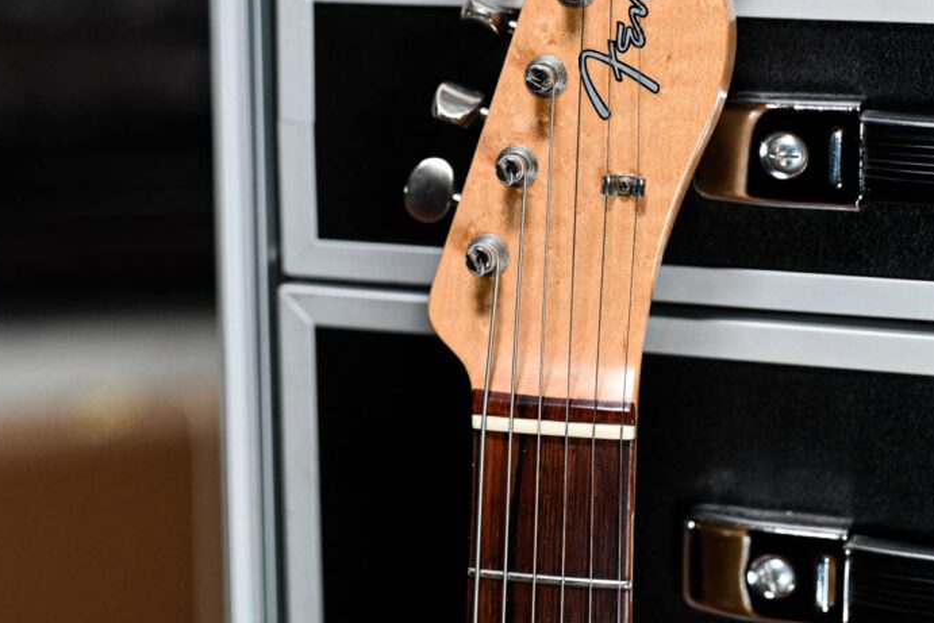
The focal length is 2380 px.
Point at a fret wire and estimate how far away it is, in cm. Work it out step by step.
Position in the image: (554, 580)
Endpoints: (468, 572), (630, 587)
Size in the image = sqrt((630 - 468)^2 + (587 - 572)^2) = 163 px
Physical size: about 4.3 cm
Depth = focal length * physical size / size in the image = 2380 * 4.3 / 163 = 62.8 cm
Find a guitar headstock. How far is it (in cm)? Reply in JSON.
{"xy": [604, 68], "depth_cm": 61.6}
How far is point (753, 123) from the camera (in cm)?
63.2
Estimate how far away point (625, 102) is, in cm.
61.5
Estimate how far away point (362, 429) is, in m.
0.68
